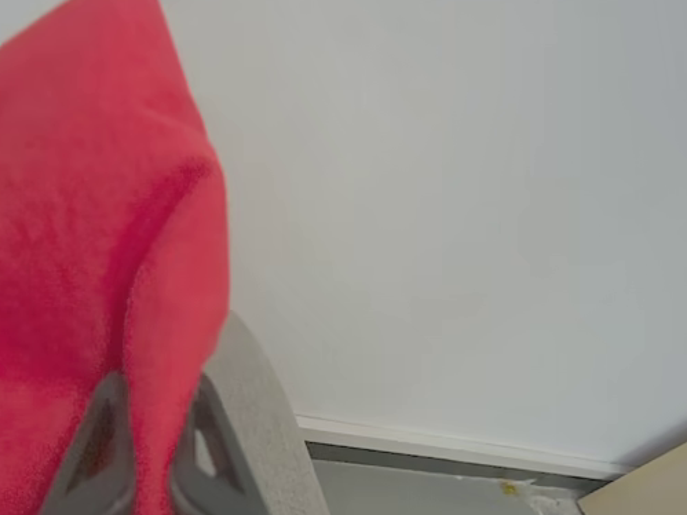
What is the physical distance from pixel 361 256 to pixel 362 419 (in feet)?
0.669

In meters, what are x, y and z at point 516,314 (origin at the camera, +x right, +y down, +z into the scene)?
(0.135, 0.047, 0.579)

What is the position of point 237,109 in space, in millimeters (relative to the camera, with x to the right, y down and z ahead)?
(-59, -82, 389)

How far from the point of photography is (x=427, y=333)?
56.7cm

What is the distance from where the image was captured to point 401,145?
0.441 metres

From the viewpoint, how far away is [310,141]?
0.418 m

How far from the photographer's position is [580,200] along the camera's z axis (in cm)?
51.3

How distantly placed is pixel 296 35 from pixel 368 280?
0.629 feet

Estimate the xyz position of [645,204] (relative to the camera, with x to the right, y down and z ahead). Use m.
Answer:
(0.203, -0.033, 0.533)

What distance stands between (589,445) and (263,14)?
23.96 inches

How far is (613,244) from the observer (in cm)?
55.2

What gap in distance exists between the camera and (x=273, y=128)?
0.404 meters

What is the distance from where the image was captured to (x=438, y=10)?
392 mm

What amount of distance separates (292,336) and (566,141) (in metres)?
0.220

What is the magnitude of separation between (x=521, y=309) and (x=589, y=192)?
0.108 m

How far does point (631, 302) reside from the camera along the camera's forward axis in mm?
609

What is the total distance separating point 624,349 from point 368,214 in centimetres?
31.6

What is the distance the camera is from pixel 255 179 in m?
0.422
